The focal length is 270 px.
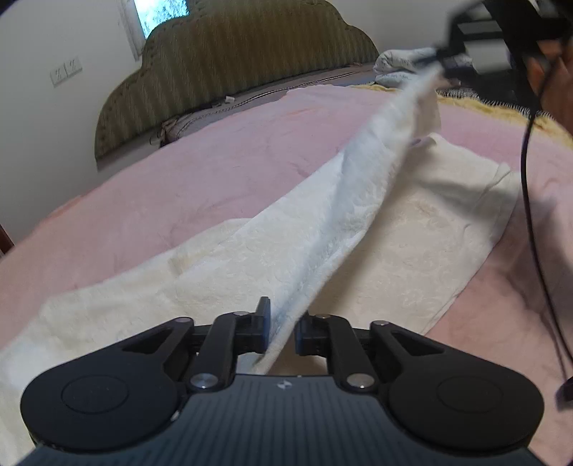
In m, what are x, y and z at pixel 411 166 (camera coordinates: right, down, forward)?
(0.150, -0.089, 0.280)

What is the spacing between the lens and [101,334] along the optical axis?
0.18 m

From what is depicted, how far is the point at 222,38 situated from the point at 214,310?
5.087 feet

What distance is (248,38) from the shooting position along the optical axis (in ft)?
4.02

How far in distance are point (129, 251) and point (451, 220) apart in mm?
347

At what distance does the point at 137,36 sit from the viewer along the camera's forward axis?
36.59 inches

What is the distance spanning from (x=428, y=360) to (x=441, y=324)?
0.330 ft

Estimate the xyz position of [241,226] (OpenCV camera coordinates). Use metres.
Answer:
(-0.038, -0.015, 0.243)

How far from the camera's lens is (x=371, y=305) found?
0.17 meters

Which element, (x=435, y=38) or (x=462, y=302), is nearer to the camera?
(x=462, y=302)

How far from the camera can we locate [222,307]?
0.579ft

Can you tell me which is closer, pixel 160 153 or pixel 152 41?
pixel 160 153

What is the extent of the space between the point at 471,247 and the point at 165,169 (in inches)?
20.16

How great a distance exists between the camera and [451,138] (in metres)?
0.33

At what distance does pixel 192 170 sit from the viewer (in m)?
0.44

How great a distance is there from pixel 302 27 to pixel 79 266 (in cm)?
187.0

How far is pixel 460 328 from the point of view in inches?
5.48

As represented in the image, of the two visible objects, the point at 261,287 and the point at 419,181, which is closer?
the point at 261,287

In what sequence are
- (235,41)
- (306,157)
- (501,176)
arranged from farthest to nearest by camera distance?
(235,41)
(306,157)
(501,176)

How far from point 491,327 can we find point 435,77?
8.01 inches

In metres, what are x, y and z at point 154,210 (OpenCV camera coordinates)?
(-0.183, -0.047, 0.354)

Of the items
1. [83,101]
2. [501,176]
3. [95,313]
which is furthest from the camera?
[83,101]

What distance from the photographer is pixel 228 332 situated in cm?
8.8
